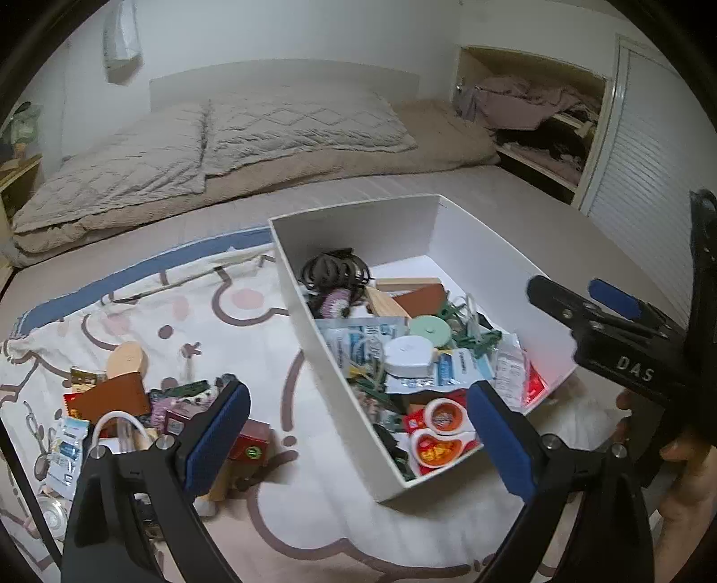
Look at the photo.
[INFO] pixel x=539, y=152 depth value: 88.0 centimetres
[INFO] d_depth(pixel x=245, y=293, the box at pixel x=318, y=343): 17.5 centimetres
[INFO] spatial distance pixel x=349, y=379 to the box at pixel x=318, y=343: 9.9 centimetres
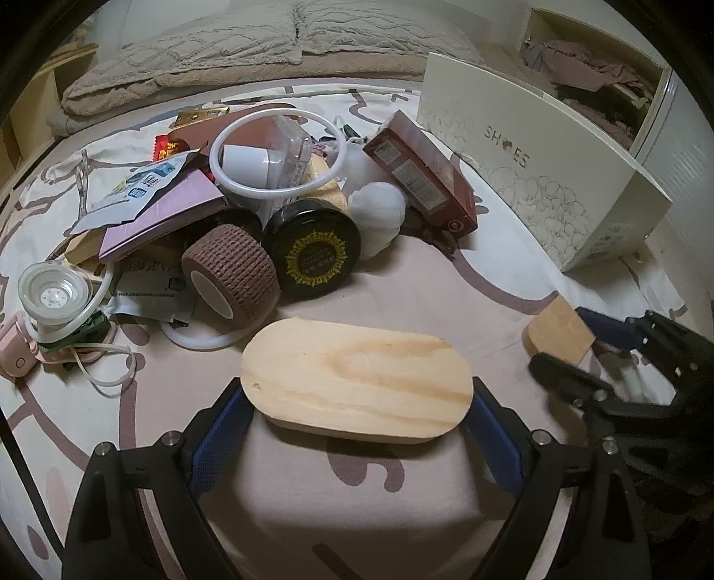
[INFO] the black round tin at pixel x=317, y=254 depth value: 12.7 centimetres
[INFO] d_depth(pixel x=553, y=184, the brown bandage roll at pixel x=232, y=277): 6.6 centimetres
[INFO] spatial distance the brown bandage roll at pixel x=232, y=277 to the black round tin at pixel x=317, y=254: 4.3 centimetres
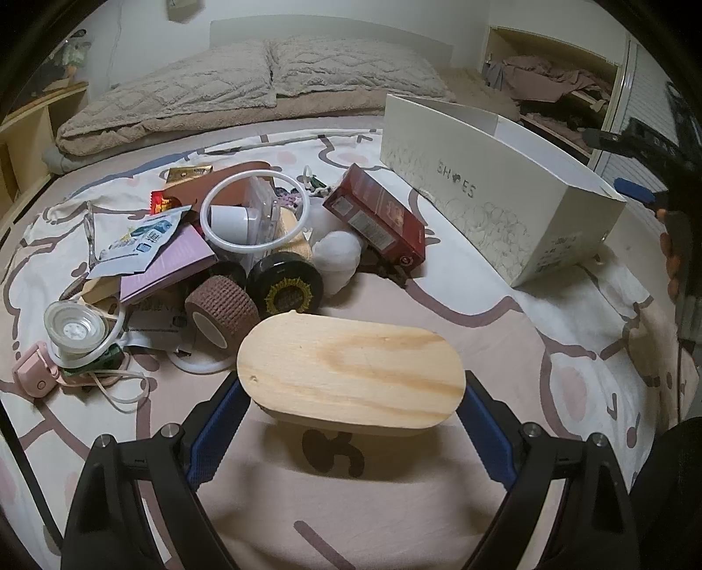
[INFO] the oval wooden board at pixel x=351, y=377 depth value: 9.5 centimetres
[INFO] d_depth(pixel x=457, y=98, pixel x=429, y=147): 51.7 centimetres
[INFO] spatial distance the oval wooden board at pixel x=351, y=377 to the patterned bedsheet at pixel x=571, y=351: 20.4 centimetres
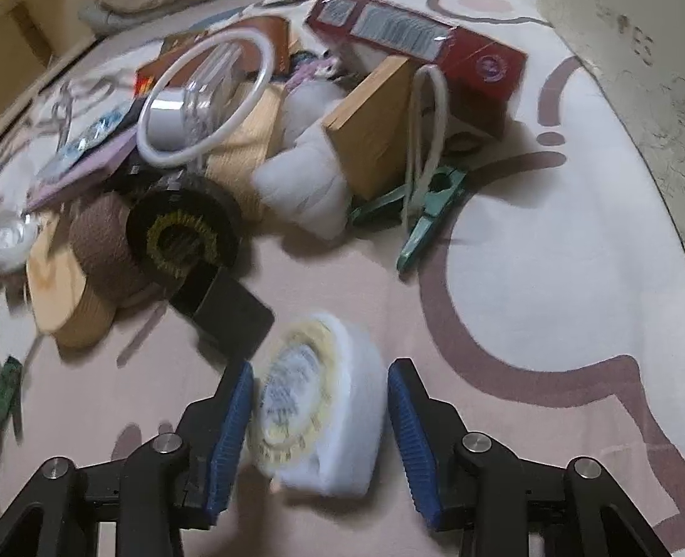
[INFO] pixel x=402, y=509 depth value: 8.9 centimetres
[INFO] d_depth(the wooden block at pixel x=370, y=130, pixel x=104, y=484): 6.2 centimetres
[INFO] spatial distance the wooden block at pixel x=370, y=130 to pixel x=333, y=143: 1.4 centimetres
